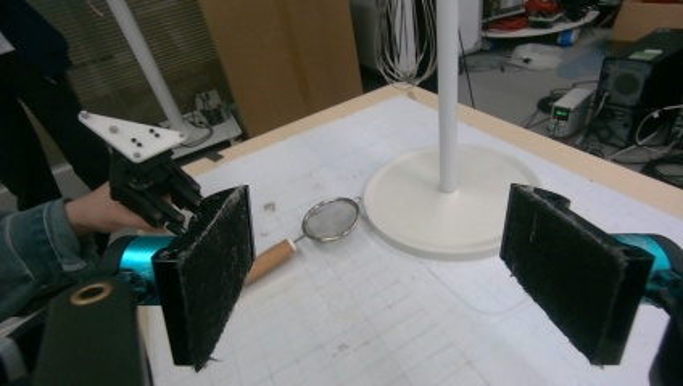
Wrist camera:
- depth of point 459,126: 0.556 meters.
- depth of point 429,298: 0.321 meters.
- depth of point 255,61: 1.791 meters.
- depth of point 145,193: 0.374 meters.
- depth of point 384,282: 0.346 meters.
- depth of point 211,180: 0.569 meters.
